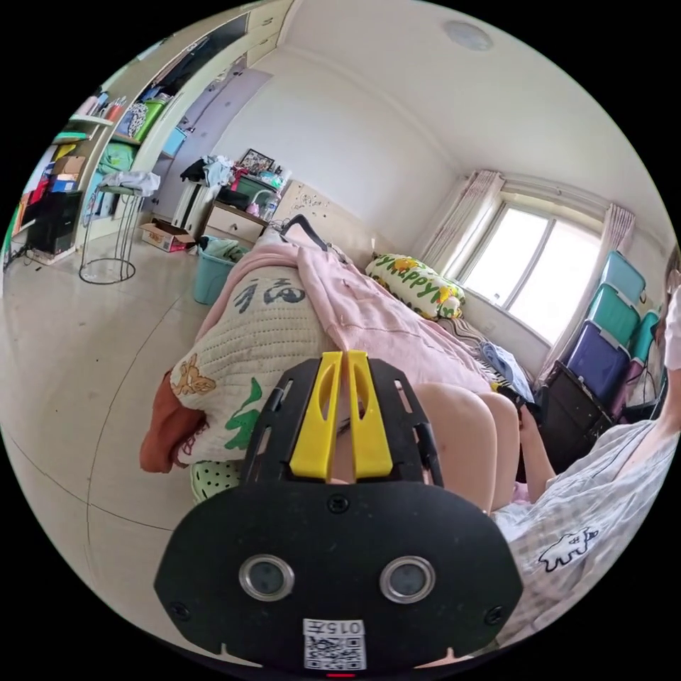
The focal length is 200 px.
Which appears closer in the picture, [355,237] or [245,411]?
[245,411]

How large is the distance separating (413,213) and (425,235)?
15.87 inches

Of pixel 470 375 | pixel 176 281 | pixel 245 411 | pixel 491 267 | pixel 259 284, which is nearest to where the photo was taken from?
pixel 245 411

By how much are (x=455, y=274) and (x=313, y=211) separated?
208.0cm

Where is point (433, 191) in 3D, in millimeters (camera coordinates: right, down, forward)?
(1428, -2468, 2382)

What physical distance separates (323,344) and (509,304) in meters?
2.565

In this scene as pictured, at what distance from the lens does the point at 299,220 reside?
1614mm

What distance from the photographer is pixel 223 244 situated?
956 millimetres

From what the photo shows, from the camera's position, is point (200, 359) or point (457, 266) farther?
point (457, 266)

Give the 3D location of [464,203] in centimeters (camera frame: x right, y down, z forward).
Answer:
(176.1, -207.4, 211.4)

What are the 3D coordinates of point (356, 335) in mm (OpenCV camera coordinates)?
(15, -13, 224)

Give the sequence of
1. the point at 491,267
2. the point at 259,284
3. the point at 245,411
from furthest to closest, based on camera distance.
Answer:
the point at 491,267 > the point at 259,284 > the point at 245,411

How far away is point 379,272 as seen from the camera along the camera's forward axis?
7.266 feet

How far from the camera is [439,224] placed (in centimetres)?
244.5

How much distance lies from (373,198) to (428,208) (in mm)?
973

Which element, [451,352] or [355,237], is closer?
[451,352]

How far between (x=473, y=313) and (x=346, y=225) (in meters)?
1.949

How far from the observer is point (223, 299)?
362mm

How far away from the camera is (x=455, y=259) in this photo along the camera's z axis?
2266 mm

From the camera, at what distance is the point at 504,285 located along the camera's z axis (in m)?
1.885

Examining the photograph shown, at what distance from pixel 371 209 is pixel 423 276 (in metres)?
1.344

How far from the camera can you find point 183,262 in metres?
1.247

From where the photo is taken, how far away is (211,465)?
1.167ft
